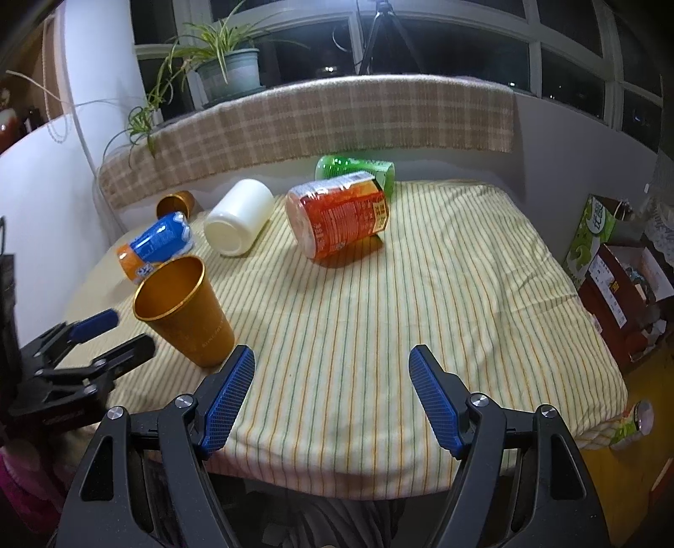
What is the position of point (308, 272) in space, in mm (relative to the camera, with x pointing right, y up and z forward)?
(-26, 9, 287)

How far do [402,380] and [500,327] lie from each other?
101 mm

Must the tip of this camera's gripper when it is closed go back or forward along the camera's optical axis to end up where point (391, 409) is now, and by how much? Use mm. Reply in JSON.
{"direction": "forward", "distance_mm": 38}

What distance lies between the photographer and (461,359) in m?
0.181

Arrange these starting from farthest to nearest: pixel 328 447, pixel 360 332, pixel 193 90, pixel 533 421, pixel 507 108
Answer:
1. pixel 193 90
2. pixel 507 108
3. pixel 360 332
4. pixel 328 447
5. pixel 533 421

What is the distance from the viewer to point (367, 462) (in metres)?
0.141

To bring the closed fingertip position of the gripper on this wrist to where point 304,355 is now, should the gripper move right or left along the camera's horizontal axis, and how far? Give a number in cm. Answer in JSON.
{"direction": "left", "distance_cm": 2.5}

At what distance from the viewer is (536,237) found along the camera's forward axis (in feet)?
0.894

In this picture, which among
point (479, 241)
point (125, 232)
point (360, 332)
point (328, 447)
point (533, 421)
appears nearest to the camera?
point (533, 421)

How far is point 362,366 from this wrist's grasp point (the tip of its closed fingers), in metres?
0.078

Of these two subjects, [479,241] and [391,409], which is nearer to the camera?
[391,409]

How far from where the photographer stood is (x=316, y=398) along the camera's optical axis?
0.593 ft

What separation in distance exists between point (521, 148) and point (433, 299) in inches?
15.94

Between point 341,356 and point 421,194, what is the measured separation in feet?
0.945

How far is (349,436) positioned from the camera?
0.512ft

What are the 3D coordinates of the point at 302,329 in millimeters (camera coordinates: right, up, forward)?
(-27, -44, 231)

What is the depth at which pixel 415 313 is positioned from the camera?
0.225 meters

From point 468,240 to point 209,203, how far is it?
0.489 meters

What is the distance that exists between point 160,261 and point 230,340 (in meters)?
0.214

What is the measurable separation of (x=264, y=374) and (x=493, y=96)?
524 millimetres

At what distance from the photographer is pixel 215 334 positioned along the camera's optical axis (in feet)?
0.640

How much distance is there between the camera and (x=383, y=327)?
0.220 m

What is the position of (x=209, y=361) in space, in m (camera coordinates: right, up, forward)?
(-0.109, -0.072, 0.204)

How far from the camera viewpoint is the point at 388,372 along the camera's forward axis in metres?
0.190

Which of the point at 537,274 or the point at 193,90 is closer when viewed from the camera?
the point at 537,274

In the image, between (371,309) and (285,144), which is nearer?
(371,309)

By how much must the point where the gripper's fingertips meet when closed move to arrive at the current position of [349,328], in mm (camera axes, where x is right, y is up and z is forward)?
(13, -6, 96)
